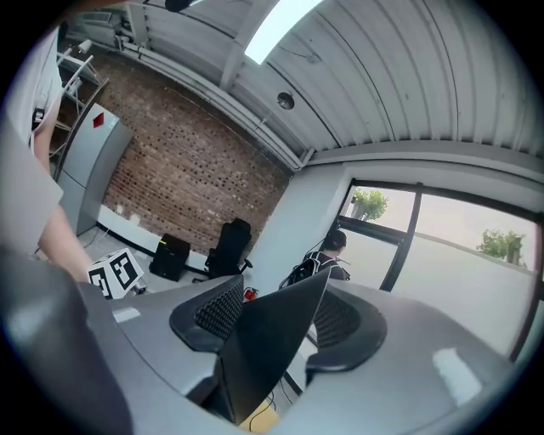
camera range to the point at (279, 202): 249 centimeters
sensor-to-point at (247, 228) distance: 206 centimeters
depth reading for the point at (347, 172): 165 centimeters
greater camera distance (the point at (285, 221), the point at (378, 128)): The point at (285, 221)
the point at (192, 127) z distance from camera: 150 centimeters
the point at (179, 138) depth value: 145 centimeters
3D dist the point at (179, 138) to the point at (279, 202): 201 centimeters
